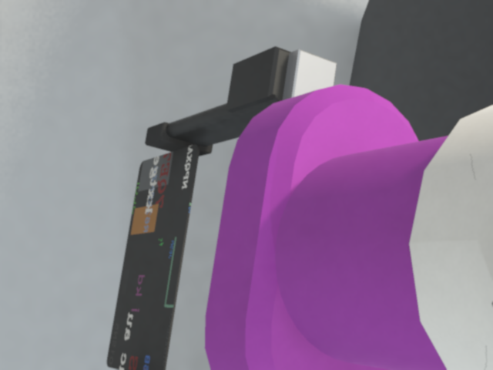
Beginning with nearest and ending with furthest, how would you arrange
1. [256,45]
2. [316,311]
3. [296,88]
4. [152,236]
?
1. [316,311]
2. [296,88]
3. [152,236]
4. [256,45]

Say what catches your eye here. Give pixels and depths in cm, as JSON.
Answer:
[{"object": "card", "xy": [153, 261], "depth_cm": 31.4}]

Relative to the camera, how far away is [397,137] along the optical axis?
0.22 meters

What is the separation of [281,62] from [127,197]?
4.364 feet

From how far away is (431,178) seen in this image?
0.15 metres

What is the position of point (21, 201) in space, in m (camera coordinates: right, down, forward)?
(-0.418, 0.031, 1.526)

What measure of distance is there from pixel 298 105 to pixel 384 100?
0.091ft

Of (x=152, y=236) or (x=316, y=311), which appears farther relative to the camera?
(x=152, y=236)

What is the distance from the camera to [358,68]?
63.68 inches

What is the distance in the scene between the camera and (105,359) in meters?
1.41

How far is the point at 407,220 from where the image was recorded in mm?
155

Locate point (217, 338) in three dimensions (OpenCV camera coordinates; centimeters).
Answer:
(-0.7, 3.9, 20.7)

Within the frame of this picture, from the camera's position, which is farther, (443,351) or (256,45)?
(256,45)

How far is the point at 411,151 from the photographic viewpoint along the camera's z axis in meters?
0.17

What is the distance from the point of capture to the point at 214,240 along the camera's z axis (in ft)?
5.03

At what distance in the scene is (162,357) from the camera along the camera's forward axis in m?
0.29

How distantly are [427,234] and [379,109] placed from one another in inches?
3.14
